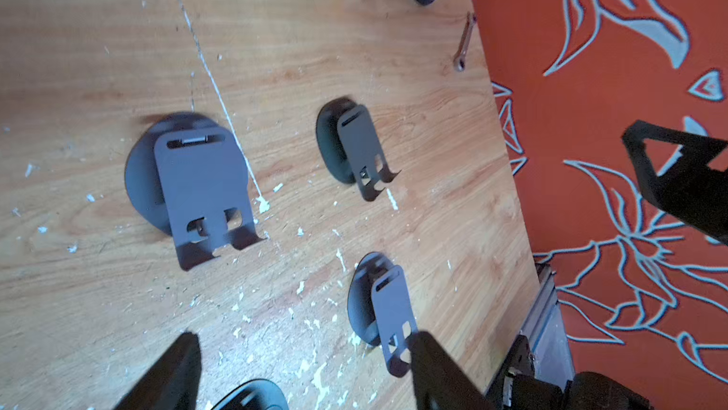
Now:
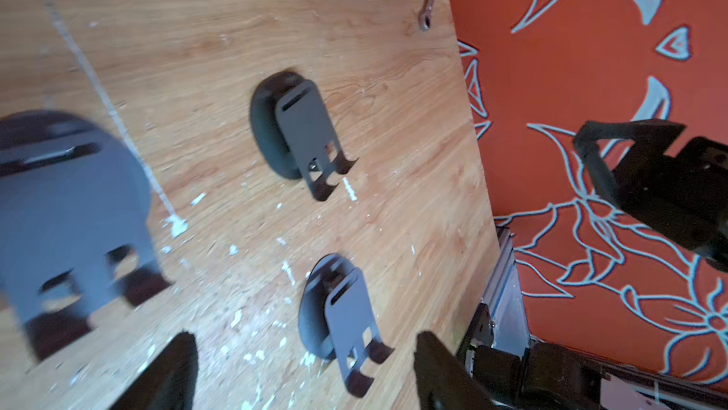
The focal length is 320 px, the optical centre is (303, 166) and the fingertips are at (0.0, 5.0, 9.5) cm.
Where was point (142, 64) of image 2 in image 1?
[247, 86]
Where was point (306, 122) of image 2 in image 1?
[359, 137]
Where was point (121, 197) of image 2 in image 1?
[231, 175]
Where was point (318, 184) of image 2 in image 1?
[367, 188]
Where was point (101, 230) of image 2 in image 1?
[220, 194]
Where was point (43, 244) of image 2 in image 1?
[190, 196]
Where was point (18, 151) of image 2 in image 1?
[180, 134]
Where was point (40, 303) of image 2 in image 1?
[186, 236]
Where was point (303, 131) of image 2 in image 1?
[357, 144]
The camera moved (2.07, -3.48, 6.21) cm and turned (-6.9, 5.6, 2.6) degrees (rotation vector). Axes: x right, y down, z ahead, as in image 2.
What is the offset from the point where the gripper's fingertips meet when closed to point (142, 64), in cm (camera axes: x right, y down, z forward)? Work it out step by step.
In image 1: (247, 86)
Lens distortion: small
With the camera's turn undone = (247, 86) rotated by (6.9, -5.6, -2.6) degrees = (206, 45)
Shift in x = 206 - 142 = 64 px
Pixels from centre = 206 - 303 = -97 px
Depth = (focal length · move right - pixels from centre · move ahead) / shift = (320 · 2.07 - (-97) · 6.21) / 64 = (662.4 - (-602.37)) / 64 = 1264.77 / 64 = 19.8 cm
Right of the camera ≈ -10.1 cm
Down from the camera ≈ -5.9 cm
From the fingertips = (right, down, depth) - fingertips = (-10.1, -5.9, 19.8) - (0.0, 5.0, 9.5) = (-10.1, -10.9, 10.3) cm
Would closing now pinch that exact spot? no
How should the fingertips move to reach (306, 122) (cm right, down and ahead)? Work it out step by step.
In image 1: (359, 137)
Lens distortion: small
With the camera's turn undone = (359, 137) rotated by (6.9, -5.6, -2.6) degrees = (326, 96)
Shift in y = 96 - 122 = -26 px
Pixels from centre = 96 - 166 = -70 px
Depth = (focal length · move down - pixels from centre · move ahead) / shift = (320 · (-3.48) - (-70) · 6.21) / (-26) = (-1113.6 - (-434.7)) / (-26) = -678.9 / (-26) = 26.1 cm
Right of the camera ≈ 0.2 cm
Down from the camera ≈ -3.4 cm
From the fingertips = (right, down, depth) - fingertips = (0.2, -3.4, 26.1) - (0.0, 5.0, 9.5) = (0.2, -8.4, 16.6) cm
Would closing now pinch that exact spot? no
